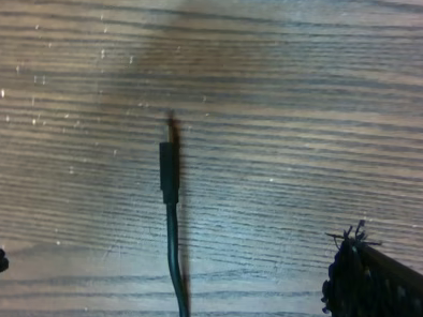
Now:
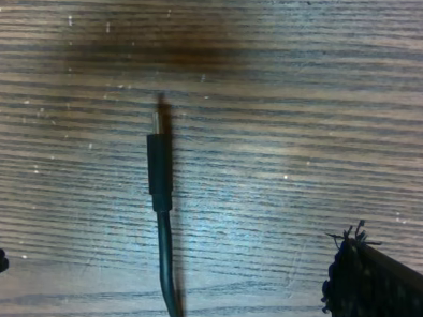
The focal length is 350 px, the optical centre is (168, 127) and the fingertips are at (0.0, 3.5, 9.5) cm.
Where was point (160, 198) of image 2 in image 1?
[169, 194]
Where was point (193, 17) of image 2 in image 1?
[198, 53]
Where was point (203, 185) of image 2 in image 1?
[204, 186]
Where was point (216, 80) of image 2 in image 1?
[215, 101]
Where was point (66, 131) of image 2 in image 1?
[96, 139]
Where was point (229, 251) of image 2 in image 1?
[226, 241]
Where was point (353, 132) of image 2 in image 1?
[325, 144]
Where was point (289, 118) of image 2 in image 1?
[273, 132]
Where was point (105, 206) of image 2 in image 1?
[125, 201]
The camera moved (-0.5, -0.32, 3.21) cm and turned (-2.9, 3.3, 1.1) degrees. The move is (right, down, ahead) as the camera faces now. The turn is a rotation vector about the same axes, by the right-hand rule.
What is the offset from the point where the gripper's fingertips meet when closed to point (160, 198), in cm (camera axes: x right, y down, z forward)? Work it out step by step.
In image 1: (169, 194)
Lens distortion: small
Without the rotation = (169, 194) rotated by (2.9, -3.3, -1.1) degrees = (150, 176)
Parallax in y = 176 − 198 = -22 px
Pixels from centre = 176 − 127 = 49 px
Depth = (focal length × move down − pixels from centre × move ahead) ÷ parallax = (350 × (-0.32) − 49 × 3.21) ÷ (-22) = (-112 − 157.29) ÷ (-22) = -269.29 ÷ (-22) = 12.2 cm
Right of the camera = (x − centre x) × depth ÷ focal length = (160 − 168) × 12.2 ÷ 350 = -0.3 cm
Down from the camera = (y − centre y) × depth ÷ focal length = (198 − 127) × 12.2 ÷ 350 = 2.5 cm
Offset = (right, down, depth) − fingertips = (-0.3, 2.5, 12.2) − (0.0, 3.5, 9.5) = (-0.3, -1.0, 2.7) cm
Between the fingers? no
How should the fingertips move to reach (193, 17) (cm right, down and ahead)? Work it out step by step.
In image 1: (198, 53)
Lens distortion: small
Without the rotation = (198, 53) rotated by (2.9, -3.3, -1.1) degrees = (176, 34)
Parallax in x = 176 − 193 = -17 px
Pixels from centre = 176 − 168 = 8 px
Depth = (focal length × move right − pixels from centre × move ahead) ÷ parallax = (350 × (-0.5) − 8 × 3.21) ÷ (-17) = (-175 − 25.68) ÷ (-17) = -200.68 ÷ (-17) = 11.8 cm
Right of the camera = (x − centre x) × depth ÷ focal length = (193 − 168) × 11.8 ÷ 350 = 0.8 cm
Down from the camera = (y − centre y) × depth ÷ focal length = (17 − 127) × 11.8 ÷ 350 = -3.7 cm
Offset = (right, down, depth) − fingertips = (0.8, -3.7, 11.8) − (0.0, 3.5, 9.5) = (0.8, -7.2, 2.3) cm
Between the fingers? no
